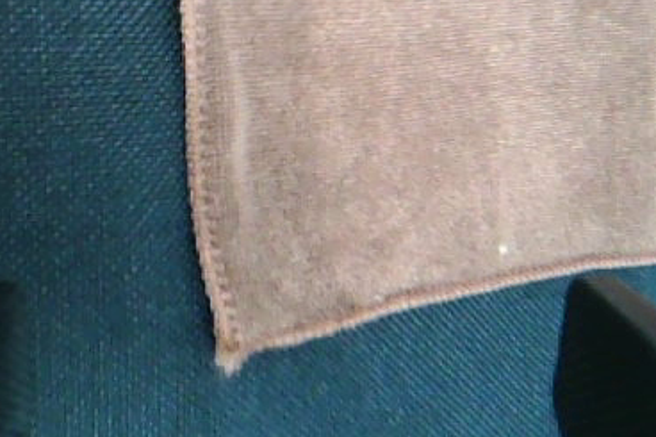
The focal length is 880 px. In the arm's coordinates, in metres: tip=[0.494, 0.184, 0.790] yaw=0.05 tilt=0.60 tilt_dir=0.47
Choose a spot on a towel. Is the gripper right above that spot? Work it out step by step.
Towel: at (476, 11)
Where the gripper would land: (121, 236)
Gap right in the image ≈ 0.100 m
Gap up in the image ≈ 0.044 m
Image right, in the arm's axes = (cos(yaw), sin(yaw)) = (cos(0.05), sin(0.05)) = (0.999, 0.050)
Image up, in the arm's axes = (-sin(yaw), cos(yaw)) = (-0.050, 0.999)
Move = gap right · image right + gap up · image up = 0.100 · (0.999, 0.050) + 0.044 · (-0.050, 0.999) = (0.098, 0.049) m
Goal = tip + move = (0.494, 0.184) + (0.098, 0.049) = (0.592, 0.233) m
Length of the move = √(0.098² + 0.049²) = 0.110 m
Lined up (within 0.02 m)? 0.110 ≥ 0.02, so no
